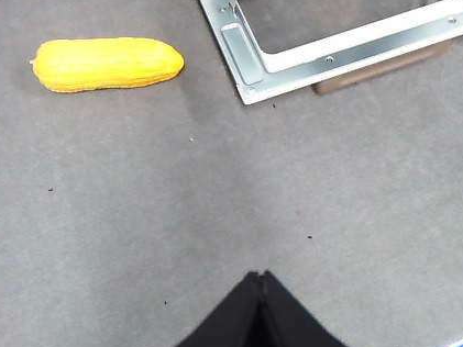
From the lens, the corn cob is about 18.0 in away.
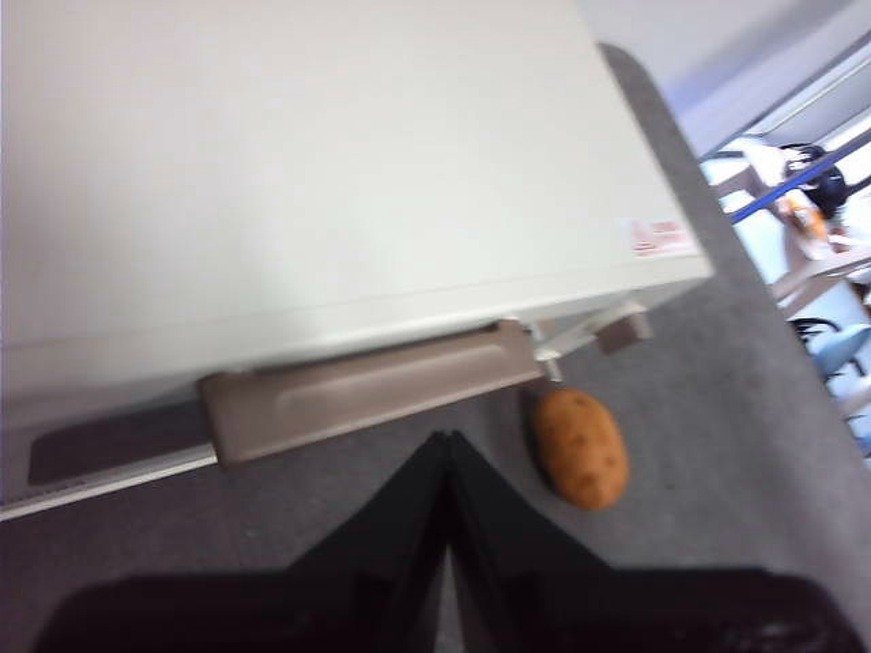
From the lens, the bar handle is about 8.3 in away.
